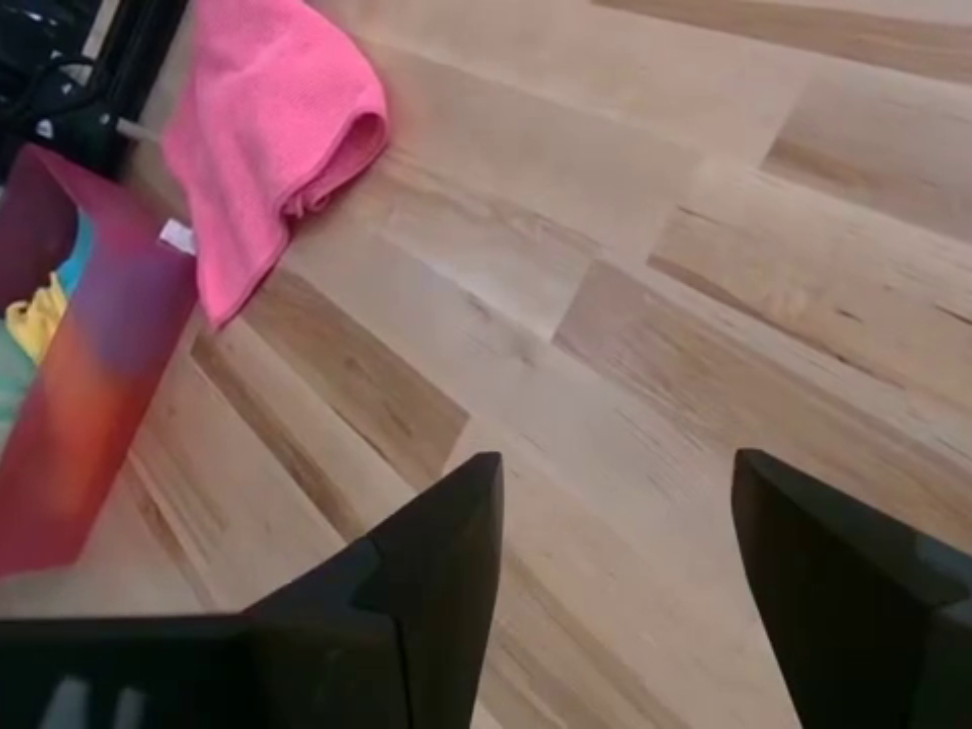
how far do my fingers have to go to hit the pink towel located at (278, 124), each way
16.6 centimetres left, 5.5 centimetres up and 28.3 centimetres forward, gripper frame.
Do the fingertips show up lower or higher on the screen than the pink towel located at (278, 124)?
The fingertips are lower in the photo.
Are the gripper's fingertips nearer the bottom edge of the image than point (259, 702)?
No.
